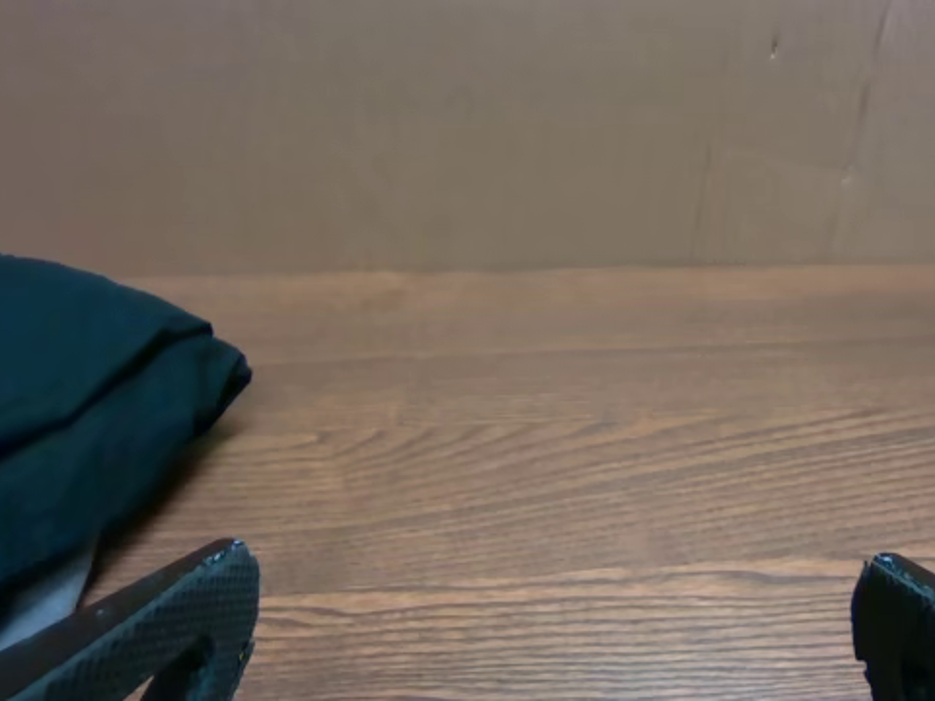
> How distant is the fabric located at [88, 376] from the gripper fingertips in inches?
Something like 11.6 inches.
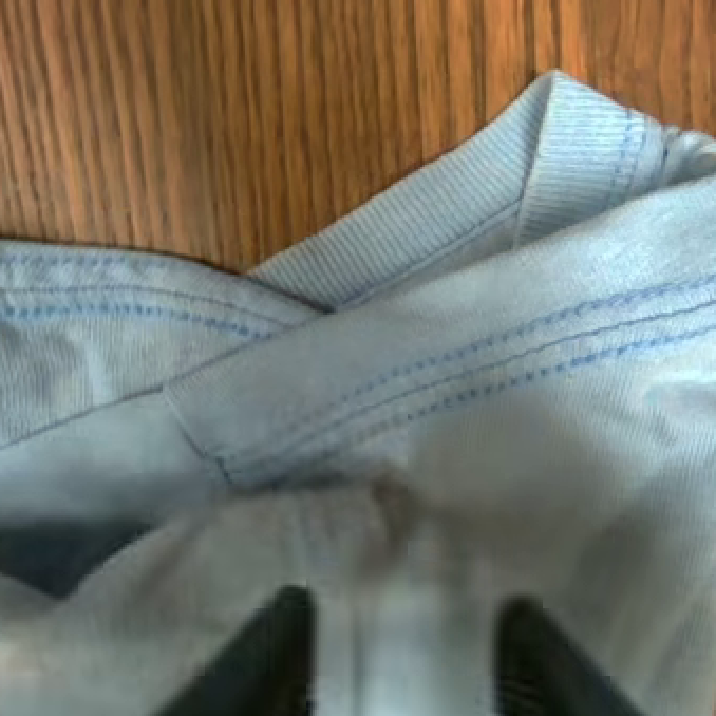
> How distant is the cloth located at [77, 442] from the gripper fingertips in inches?
Something like 2.7 inches.
